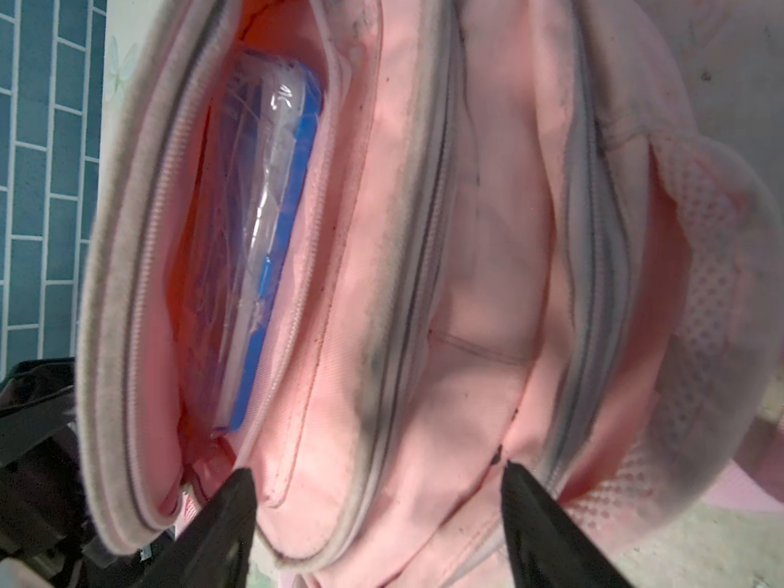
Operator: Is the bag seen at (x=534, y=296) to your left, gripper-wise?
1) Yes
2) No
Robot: 2
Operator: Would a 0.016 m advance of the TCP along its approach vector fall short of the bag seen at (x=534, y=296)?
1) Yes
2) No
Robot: 1
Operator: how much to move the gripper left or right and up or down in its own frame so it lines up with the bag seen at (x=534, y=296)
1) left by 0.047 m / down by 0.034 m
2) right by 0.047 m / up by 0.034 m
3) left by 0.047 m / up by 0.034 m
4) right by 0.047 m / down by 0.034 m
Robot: 2
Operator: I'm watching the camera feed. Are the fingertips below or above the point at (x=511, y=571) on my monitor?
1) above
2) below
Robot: 1
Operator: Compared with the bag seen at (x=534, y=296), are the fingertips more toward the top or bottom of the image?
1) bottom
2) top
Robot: 1
